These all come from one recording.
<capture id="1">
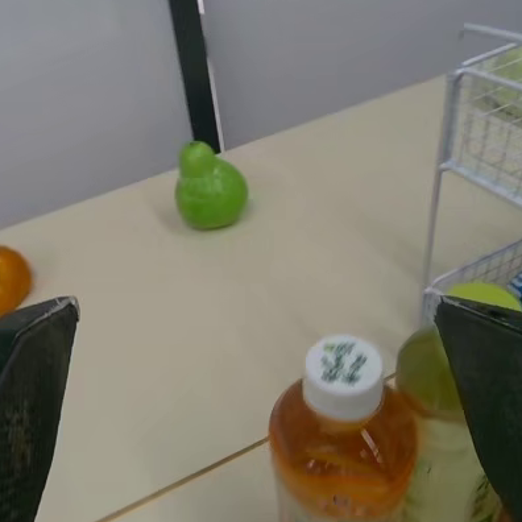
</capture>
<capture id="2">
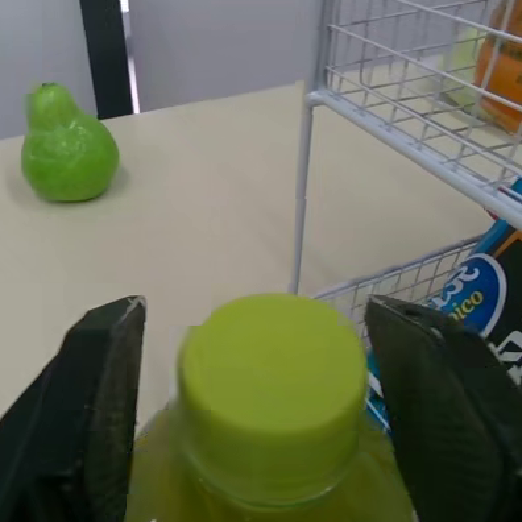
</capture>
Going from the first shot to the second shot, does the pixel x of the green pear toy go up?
no

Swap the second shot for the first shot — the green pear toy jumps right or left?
right

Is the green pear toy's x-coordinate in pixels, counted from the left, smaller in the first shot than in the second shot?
no

